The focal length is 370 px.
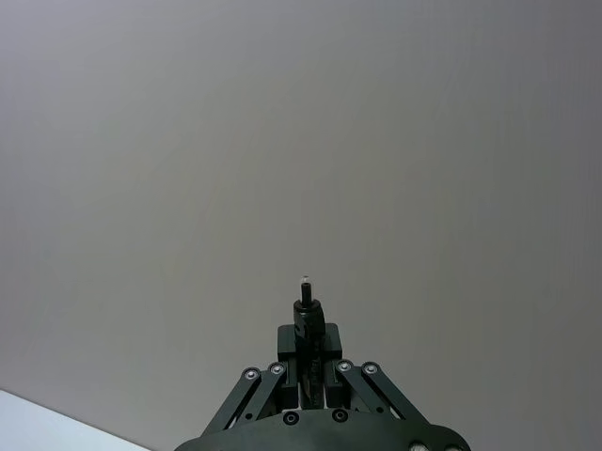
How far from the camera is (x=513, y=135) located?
217 millimetres

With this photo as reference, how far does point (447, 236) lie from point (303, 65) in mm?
159

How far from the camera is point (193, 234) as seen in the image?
1.192 feet

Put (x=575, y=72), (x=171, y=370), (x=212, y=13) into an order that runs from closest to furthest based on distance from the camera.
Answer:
(x=575, y=72) < (x=212, y=13) < (x=171, y=370)

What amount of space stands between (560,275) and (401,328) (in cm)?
11.1

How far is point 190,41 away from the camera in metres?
0.314

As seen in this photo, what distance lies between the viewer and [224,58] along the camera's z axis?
0.302 metres

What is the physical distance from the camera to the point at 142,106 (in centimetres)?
35.8

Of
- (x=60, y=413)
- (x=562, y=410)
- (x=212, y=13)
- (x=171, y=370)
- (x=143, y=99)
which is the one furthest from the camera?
(x=60, y=413)

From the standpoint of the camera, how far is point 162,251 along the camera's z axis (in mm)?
391

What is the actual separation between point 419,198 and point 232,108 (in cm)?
16.8

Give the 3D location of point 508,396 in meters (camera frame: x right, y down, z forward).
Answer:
(0.147, 0.119, 0.255)

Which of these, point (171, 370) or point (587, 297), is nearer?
point (587, 297)

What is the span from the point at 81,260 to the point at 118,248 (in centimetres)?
7.8

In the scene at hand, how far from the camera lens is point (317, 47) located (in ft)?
0.859

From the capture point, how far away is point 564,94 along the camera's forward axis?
20.1cm

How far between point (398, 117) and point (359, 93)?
0.106 feet

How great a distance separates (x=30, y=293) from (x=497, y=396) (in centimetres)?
60.5

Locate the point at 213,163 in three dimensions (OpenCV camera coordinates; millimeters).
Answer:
(-76, -56, 332)

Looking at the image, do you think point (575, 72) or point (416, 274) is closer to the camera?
point (575, 72)

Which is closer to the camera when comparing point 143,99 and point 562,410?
point 562,410

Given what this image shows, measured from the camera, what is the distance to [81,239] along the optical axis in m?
0.454

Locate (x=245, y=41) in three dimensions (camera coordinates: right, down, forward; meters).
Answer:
(-0.041, -0.145, 0.289)
